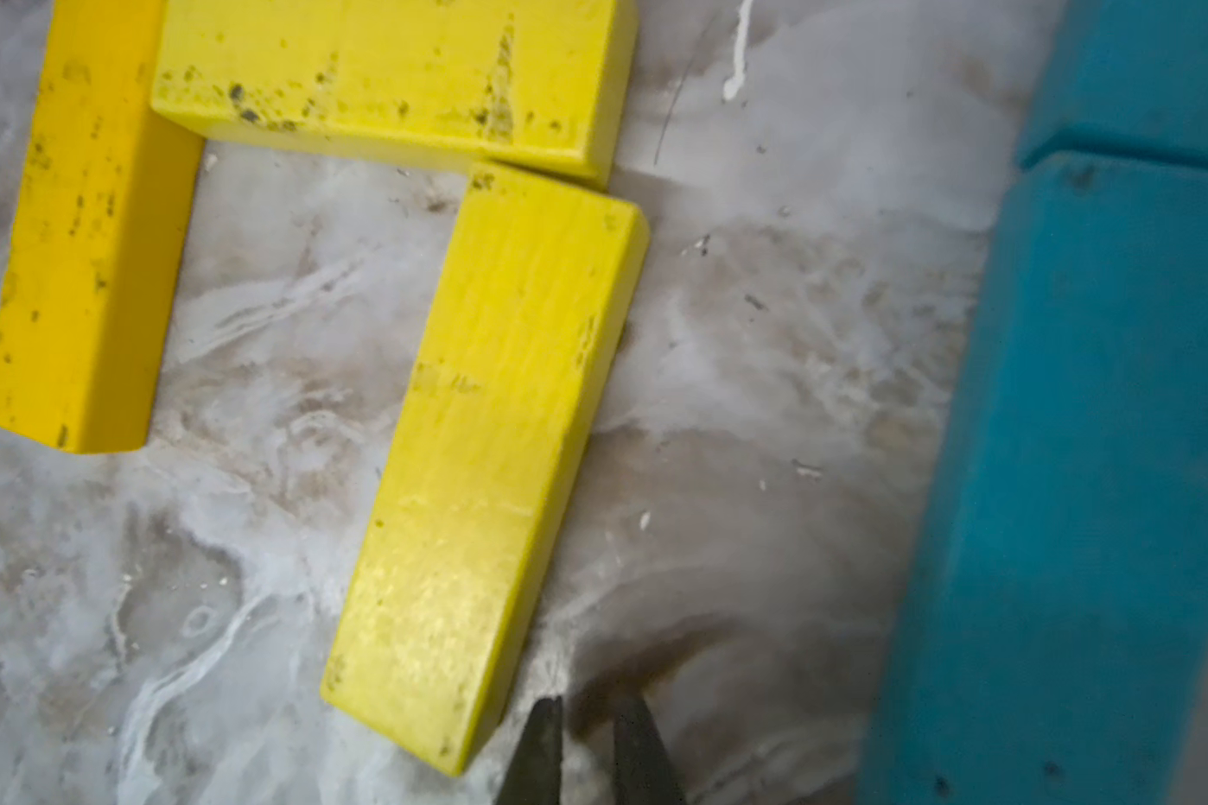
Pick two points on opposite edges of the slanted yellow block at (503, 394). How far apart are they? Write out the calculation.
Real size: about 8.8 cm
Edge pixels: (399, 744), (566, 184)
Size in the image = sqrt((566 - 399)^2 + (744 - 184)^2) = 584 px
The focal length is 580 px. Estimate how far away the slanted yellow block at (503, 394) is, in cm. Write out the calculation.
Depth = focal length * real size / size in the image = 580 * 8.8 / 584 = 8.7 cm
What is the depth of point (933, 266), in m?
0.09
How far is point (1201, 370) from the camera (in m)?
0.07
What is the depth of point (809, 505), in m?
0.09
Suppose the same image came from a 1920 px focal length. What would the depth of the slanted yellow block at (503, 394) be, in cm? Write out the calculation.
Depth = focal length * real size / size in the image = 1920 * 8.8 / 584 = 28.9 cm
